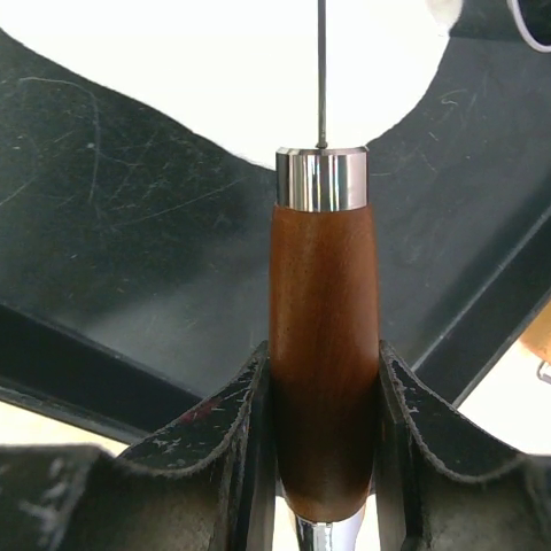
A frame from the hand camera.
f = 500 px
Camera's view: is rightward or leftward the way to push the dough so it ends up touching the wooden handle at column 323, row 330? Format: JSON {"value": "rightward"}
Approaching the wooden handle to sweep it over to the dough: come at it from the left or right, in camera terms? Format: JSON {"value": "right"}
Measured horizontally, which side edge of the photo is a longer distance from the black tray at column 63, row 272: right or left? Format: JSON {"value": "right"}
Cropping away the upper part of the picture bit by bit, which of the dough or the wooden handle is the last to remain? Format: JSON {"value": "the wooden handle"}
